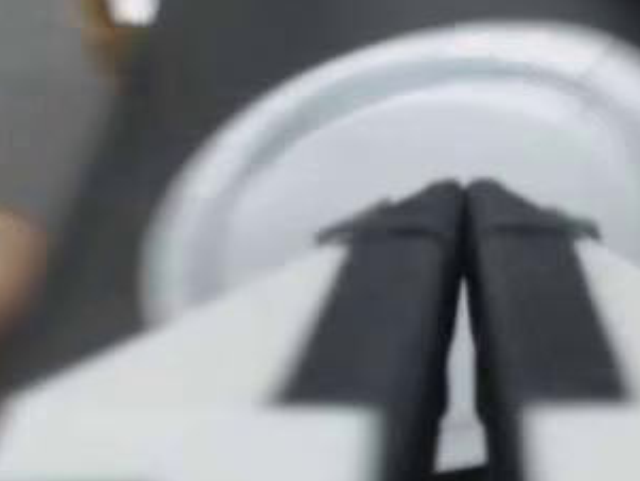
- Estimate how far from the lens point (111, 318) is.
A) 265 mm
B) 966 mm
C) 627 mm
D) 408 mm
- C
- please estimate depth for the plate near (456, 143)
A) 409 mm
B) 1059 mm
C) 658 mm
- C
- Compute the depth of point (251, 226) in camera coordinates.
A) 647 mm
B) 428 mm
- A
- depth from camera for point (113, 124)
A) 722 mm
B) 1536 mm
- A
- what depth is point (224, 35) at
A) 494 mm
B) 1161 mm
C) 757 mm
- C
